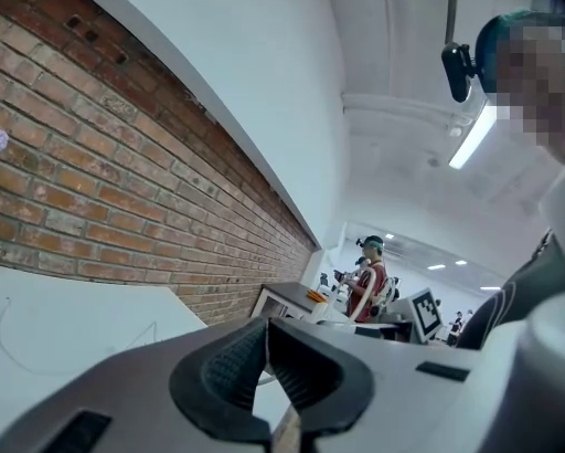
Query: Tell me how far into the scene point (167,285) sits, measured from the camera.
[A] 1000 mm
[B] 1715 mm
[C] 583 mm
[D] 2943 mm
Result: [C]
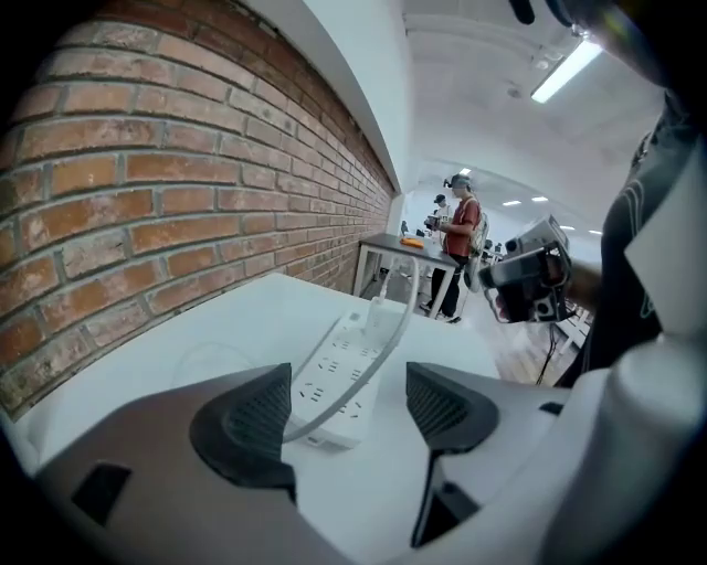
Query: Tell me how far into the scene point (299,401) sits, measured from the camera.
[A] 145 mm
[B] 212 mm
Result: [A]
